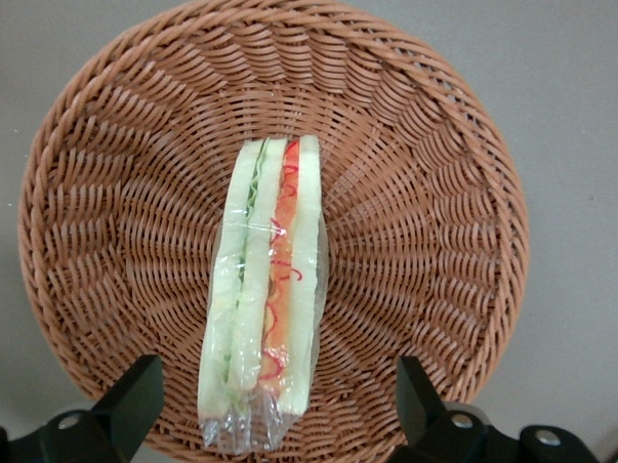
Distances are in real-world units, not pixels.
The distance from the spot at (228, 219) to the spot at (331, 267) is 0.09 meters.
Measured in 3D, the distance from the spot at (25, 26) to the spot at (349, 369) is 0.31 meters.
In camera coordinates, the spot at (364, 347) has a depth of 0.28 meters.
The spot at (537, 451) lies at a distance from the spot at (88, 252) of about 0.26 meters.
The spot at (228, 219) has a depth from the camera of 0.20 meters.
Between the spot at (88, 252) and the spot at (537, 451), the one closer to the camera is the spot at (537, 451).
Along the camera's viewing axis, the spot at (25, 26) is 0.26 meters out.
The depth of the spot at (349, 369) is 0.28 meters.
